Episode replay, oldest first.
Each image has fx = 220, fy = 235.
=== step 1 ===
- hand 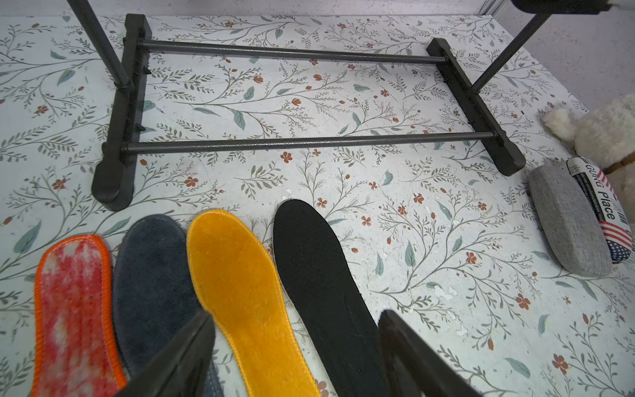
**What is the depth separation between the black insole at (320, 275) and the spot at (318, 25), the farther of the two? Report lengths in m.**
The offset in depth of the spot at (318, 25) relative to the black insole at (320, 275) is 0.21 m.

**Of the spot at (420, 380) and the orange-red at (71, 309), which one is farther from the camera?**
In terms of distance to the camera, between the orange-red at (71, 309) and the spot at (420, 380) the larger belongs to the orange-red at (71, 309).

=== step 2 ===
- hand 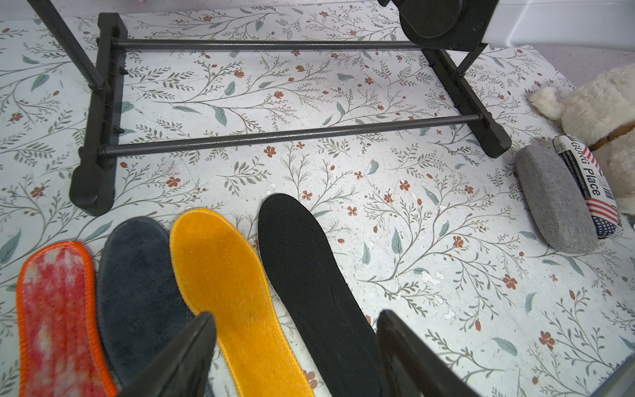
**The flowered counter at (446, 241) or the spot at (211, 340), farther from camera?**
Of the flowered counter at (446, 241) and the spot at (211, 340), the one sitting further away is the flowered counter at (446, 241).

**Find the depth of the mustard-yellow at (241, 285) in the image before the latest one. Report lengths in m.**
The picture puts the mustard-yellow at (241, 285) in the image before the latest one at a depth of 0.23 m.

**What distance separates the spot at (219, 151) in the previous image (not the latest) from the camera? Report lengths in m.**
Relative to the camera, the spot at (219, 151) in the previous image (not the latest) sits at a depth of 0.30 m.

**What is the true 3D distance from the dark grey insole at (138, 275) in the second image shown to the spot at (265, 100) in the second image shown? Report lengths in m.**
The distance of the dark grey insole at (138, 275) in the second image shown from the spot at (265, 100) in the second image shown is about 0.27 m.

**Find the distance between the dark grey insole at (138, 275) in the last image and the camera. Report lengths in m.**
By my estimate, the dark grey insole at (138, 275) in the last image is 0.22 m from the camera.

